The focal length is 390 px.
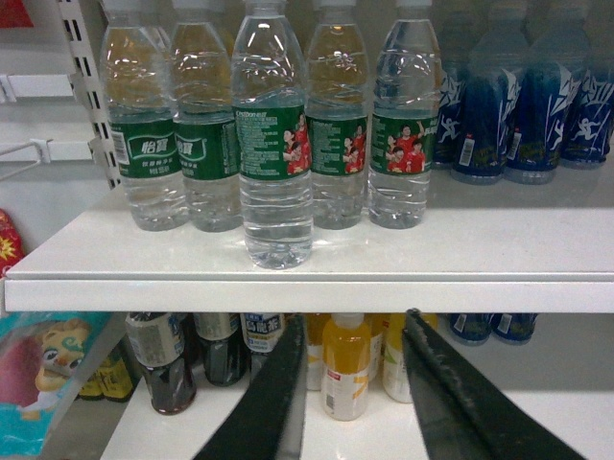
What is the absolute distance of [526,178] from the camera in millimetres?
515

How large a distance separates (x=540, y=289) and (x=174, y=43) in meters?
0.392

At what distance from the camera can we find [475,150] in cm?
50.2

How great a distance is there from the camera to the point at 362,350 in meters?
0.483

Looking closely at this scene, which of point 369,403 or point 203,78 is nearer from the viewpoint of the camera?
point 203,78

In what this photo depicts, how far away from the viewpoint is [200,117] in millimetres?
348

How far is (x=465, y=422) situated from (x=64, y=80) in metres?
0.690

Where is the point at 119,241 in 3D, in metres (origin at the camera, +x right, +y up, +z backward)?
(-0.202, -0.001, -0.396)

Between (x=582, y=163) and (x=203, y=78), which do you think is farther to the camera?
(x=582, y=163)

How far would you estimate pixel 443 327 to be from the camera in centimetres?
67.9

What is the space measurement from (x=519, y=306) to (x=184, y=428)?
0.459m

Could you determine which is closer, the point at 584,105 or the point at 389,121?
the point at 389,121

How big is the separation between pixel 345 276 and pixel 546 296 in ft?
0.580

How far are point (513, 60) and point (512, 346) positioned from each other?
46.4 centimetres

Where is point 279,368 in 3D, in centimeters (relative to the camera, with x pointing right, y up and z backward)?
(-0.7, -2.6, -7.7)

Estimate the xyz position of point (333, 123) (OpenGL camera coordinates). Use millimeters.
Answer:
(18, 108, -352)

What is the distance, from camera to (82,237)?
406mm

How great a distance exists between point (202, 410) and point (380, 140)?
1.481 ft

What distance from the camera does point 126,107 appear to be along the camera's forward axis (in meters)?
0.350

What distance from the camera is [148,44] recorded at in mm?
347

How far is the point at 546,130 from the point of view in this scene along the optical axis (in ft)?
1.586
